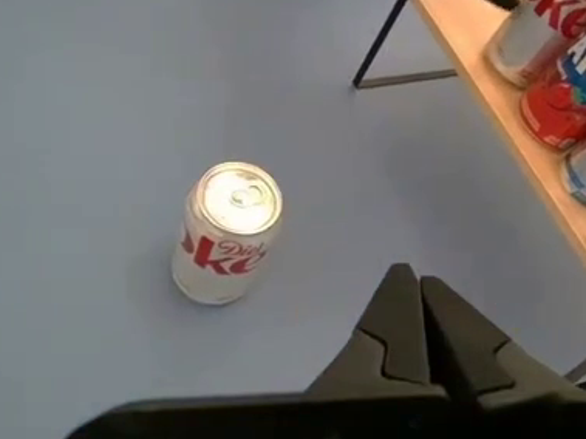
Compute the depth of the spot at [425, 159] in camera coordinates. Roughly 22.6 in.
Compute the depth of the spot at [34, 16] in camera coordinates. Roughly 20.4 in.
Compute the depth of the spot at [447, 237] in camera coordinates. Roughly 20.7 in.
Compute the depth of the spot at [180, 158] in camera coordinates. Roughly 19.0 in.
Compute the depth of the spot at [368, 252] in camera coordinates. Roughly 19.3 in.
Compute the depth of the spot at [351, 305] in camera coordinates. Roughly 18.0 in.
